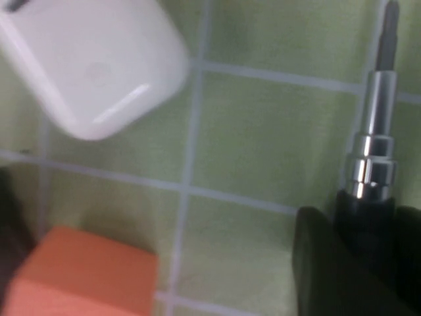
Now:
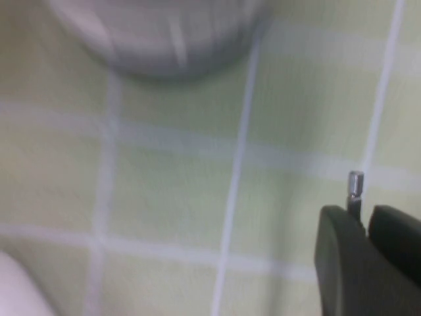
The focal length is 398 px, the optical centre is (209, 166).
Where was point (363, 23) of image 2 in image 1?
out of view
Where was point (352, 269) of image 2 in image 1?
on the gripper
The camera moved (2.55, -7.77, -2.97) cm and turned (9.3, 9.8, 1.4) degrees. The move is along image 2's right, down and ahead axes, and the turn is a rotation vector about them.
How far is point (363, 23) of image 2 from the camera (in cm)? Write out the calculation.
Same point in image 1: out of view, so can't triangulate
Depth by eye: about 15.7 cm
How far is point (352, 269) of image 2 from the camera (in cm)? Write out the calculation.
Same point in image 1: it moves with the camera, so can't triangulate
Depth by eye: about 8.5 cm
